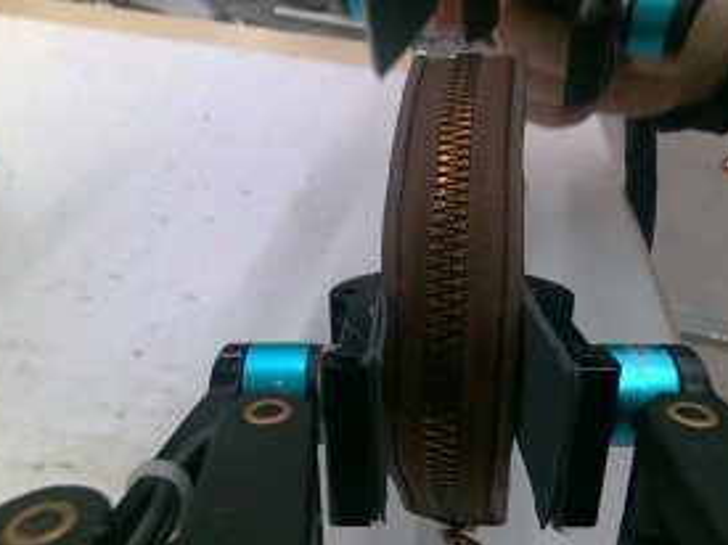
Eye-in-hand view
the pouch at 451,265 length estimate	9 centimeters.
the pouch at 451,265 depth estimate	9 centimeters.
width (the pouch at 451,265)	2 centimeters.
